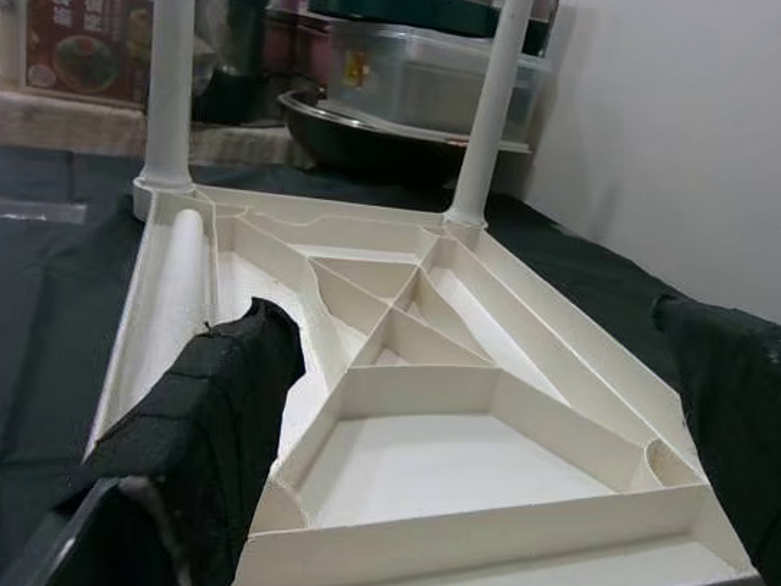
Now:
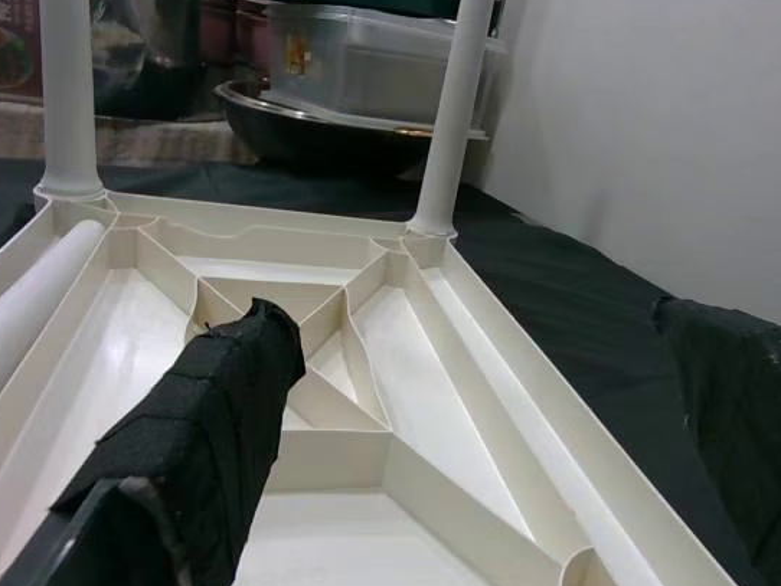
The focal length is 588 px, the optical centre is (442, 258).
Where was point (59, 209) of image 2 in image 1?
[162, 199]
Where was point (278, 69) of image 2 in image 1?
[336, 81]
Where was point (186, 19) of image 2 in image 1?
[253, 32]
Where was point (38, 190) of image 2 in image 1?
[139, 183]
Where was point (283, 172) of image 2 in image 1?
[339, 176]
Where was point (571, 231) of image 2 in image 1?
[607, 242]
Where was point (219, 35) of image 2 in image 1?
[281, 47]
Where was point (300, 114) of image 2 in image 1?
[356, 123]
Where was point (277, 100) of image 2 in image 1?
[334, 109]
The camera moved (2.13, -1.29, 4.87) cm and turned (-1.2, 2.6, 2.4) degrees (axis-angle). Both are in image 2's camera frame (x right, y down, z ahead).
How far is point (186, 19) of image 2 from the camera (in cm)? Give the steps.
In image 1: (253, 32)
Lens distortion: small
Without the rotation = (253, 32) rotated by (1.2, -2.6, -2.4) degrees = (212, 23)
Disparity in x = 212 - 186 = 26 px
Pixels from centre = 212 - 442 = -230 px
Depth = (focal length × move right - pixels from centre × move ahead) / disparity = (588 × 2.13 - (-230) × 4.87) / 26 = (1252.44 - (-1120.1)) / 26 = 2372.54 / 26 = 91.3 cm
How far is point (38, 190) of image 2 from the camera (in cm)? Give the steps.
In image 1: (139, 183)
Lens distortion: small
Without the rotation = (139, 183) rotated by (1.2, -2.6, -2.4) degrees = (100, 182)
Disparity in x = 100 - 38 = 62 px
Pixels from centre = 100 - 442 = -342 px
Depth = (focal length × move right - pixels from centre × move ahead) / disparity = (588 × 2.13 - (-342) × 4.87) / 62 = (1252.44 - (-1665.54)) / 62 = 2917.98 / 62 = 47.1 cm
